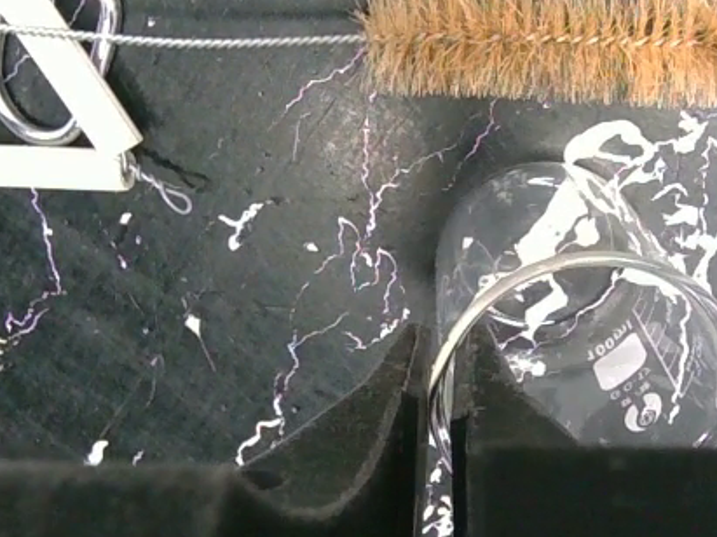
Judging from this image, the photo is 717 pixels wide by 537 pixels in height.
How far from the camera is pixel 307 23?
18.6cm

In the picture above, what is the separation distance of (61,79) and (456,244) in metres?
0.103

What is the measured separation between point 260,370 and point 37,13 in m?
0.108

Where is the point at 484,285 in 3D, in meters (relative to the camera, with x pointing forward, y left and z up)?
(0.201, -0.034, -0.004)

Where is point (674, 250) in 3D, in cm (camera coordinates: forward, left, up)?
(19.0, -8.3, 0.5)

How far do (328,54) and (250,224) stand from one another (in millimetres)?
50

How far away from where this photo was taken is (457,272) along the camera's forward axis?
203 millimetres

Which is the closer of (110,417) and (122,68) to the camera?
(122,68)

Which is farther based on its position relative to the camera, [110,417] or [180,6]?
[110,417]

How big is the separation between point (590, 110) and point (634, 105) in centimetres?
1.1

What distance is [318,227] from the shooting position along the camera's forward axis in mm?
206

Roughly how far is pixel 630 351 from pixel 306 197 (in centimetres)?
9.8

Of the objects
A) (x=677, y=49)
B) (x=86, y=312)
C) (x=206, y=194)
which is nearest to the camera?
(x=677, y=49)

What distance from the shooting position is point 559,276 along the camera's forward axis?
0.656 ft

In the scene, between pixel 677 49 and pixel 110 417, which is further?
pixel 110 417

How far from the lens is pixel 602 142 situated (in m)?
0.183

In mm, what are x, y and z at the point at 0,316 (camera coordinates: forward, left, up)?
(235, 101, -14)

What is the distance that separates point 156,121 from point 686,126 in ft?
0.441

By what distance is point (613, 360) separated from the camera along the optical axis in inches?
7.99

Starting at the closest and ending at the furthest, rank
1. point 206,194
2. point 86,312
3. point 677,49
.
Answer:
1. point 677,49
2. point 206,194
3. point 86,312

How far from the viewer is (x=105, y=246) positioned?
22.0 centimetres

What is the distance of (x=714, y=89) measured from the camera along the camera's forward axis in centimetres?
15.5

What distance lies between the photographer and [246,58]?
0.192 meters
